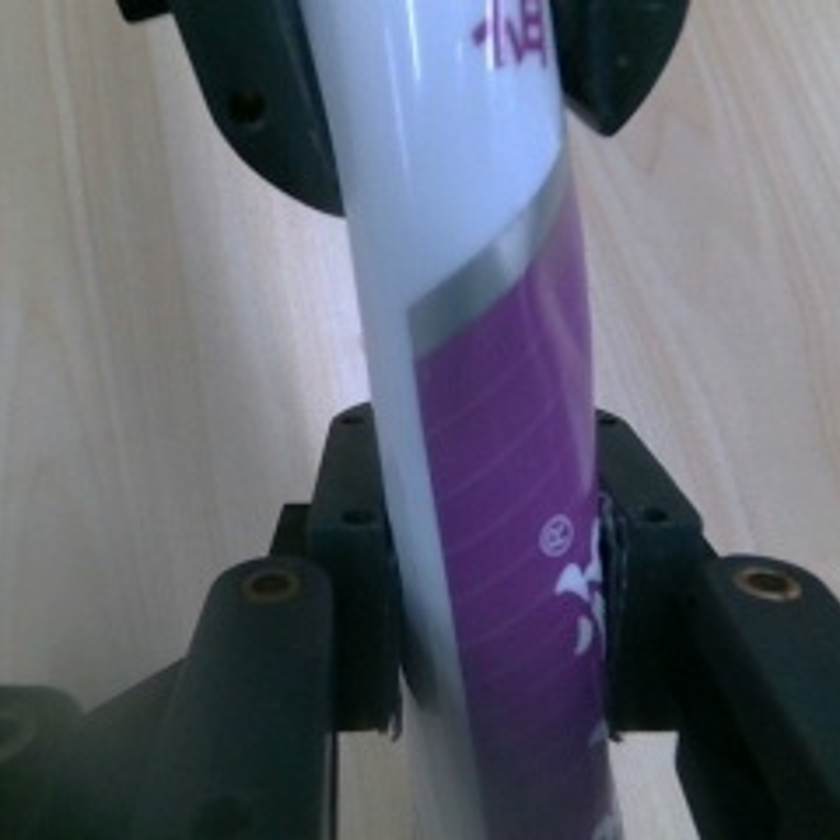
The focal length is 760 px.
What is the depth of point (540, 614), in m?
0.072
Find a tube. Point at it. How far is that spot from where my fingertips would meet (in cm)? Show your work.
Where the fingertips would meet: at (465, 463), depth: about 11.2 cm
Tube: at (439, 82), depth: about 5.3 cm
Forward = object depth - fingertip depth = 5.3 - 11.2 = -5.9 cm
Right of the fingertips: about -0.6 cm
Down from the fingertips: about -3.0 cm
Straight-line distance = sqrt(forward^2 + right^2 + down^2) = sqrt((-5.9)^2 + (-0.6)^2 + (-3.0)^2) = 6.6 cm
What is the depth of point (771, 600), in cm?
6.8
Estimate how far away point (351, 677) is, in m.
0.078
